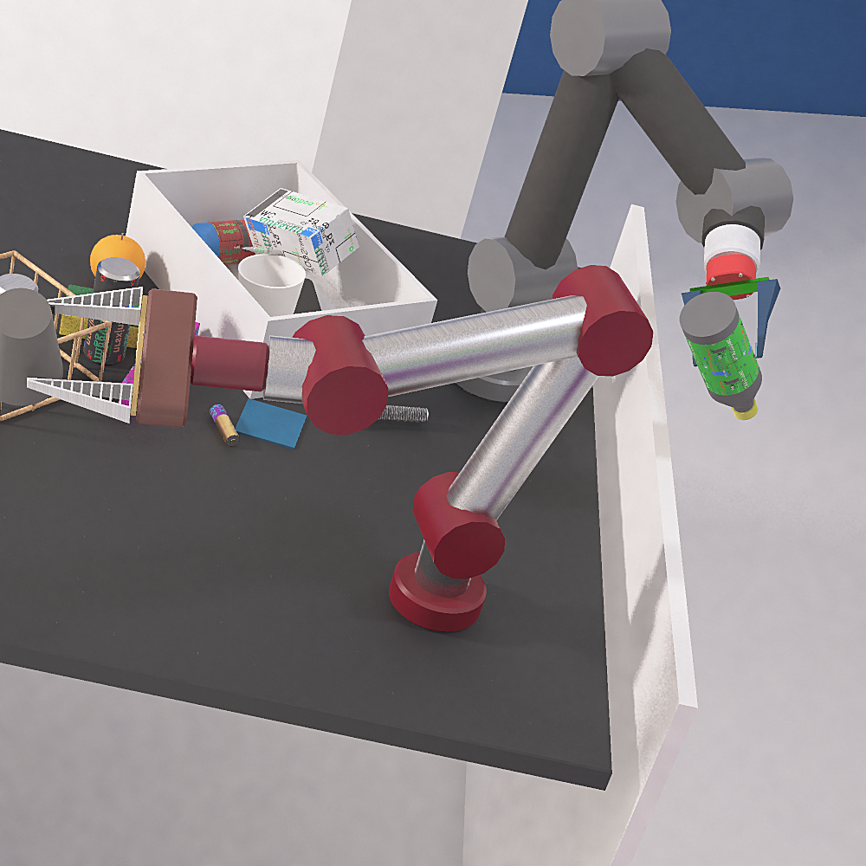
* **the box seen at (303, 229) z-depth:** 253 cm
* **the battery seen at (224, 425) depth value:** 236 cm
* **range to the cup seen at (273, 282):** 259 cm
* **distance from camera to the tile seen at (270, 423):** 241 cm
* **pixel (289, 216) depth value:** 256 cm
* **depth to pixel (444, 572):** 211 cm
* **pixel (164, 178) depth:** 264 cm
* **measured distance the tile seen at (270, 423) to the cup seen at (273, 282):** 26 cm
